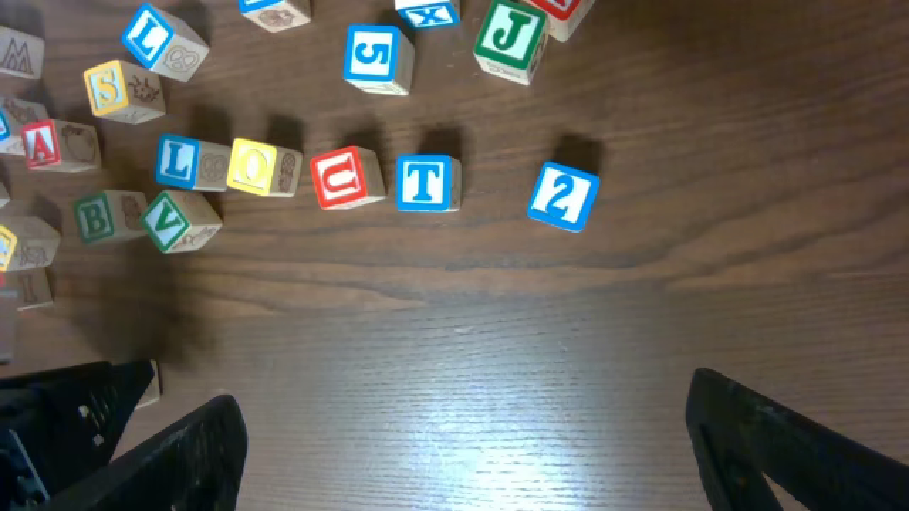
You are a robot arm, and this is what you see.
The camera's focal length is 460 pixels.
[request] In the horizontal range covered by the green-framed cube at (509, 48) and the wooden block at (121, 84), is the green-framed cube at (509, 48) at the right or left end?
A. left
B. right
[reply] B. right
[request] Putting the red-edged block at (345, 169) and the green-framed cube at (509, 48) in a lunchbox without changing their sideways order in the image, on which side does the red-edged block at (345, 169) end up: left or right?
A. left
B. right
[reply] A. left
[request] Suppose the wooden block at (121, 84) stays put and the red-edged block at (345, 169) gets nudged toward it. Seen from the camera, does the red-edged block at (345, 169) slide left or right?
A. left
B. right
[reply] A. left
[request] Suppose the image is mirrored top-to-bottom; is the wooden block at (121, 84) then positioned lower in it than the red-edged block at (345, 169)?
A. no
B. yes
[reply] B. yes
